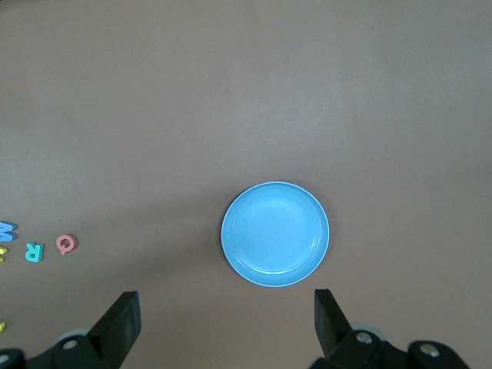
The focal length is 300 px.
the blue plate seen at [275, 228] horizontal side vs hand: right
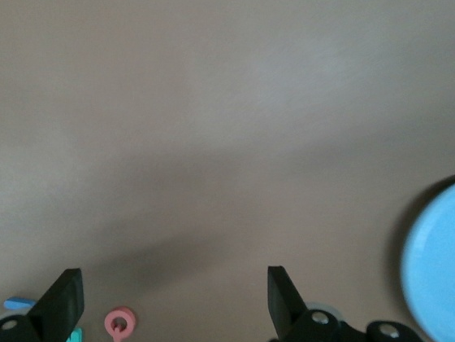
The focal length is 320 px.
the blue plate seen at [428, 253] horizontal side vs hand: right
